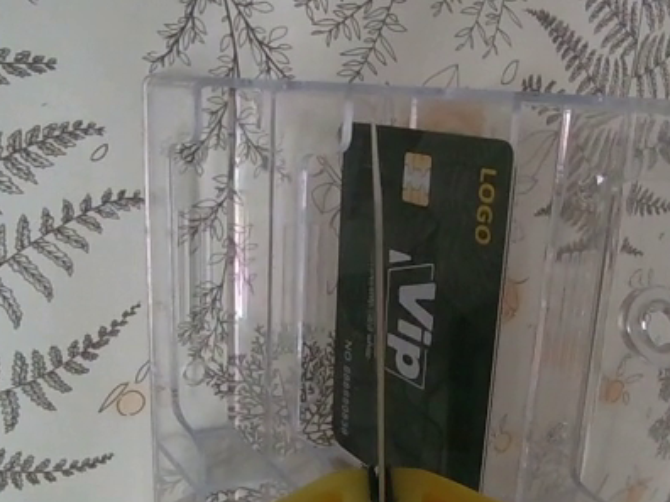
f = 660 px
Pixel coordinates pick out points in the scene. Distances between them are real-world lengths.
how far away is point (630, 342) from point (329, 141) roughly 16.2 cm
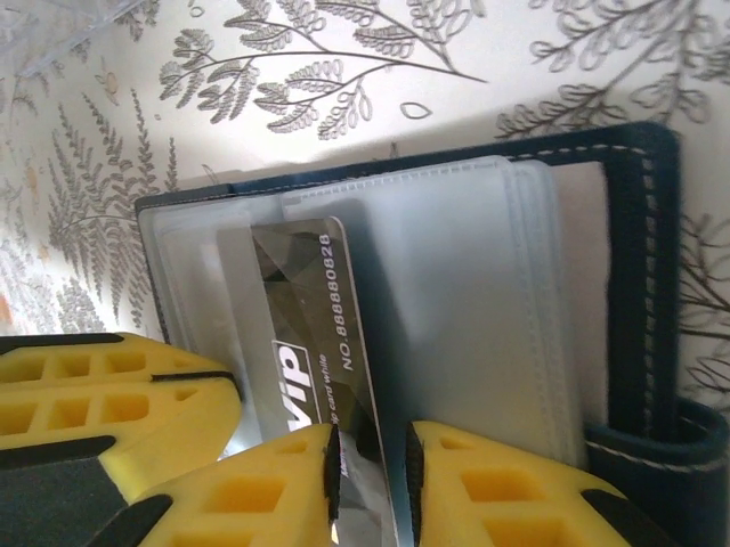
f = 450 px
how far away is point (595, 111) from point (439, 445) roughly 6.1 cm
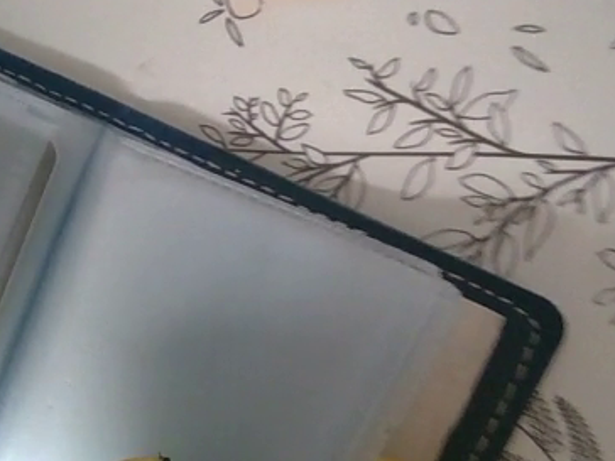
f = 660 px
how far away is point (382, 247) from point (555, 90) roughly 3.4 cm
